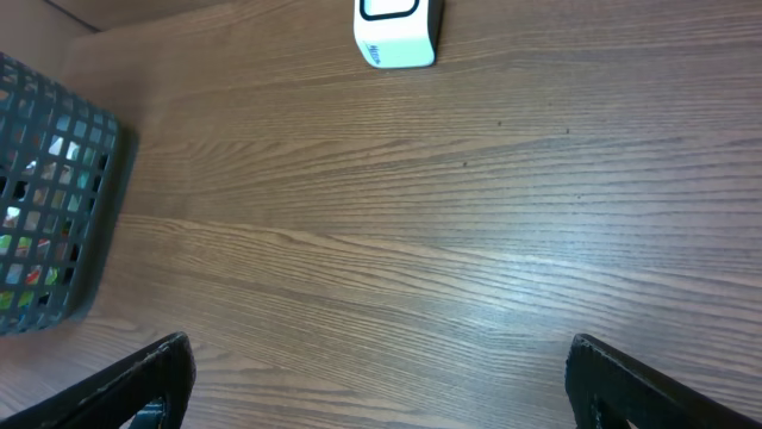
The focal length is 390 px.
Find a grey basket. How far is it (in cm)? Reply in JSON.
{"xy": [67, 144], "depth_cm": 56.0}
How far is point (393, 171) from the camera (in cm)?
45.1
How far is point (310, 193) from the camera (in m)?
0.493
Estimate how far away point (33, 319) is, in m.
0.560
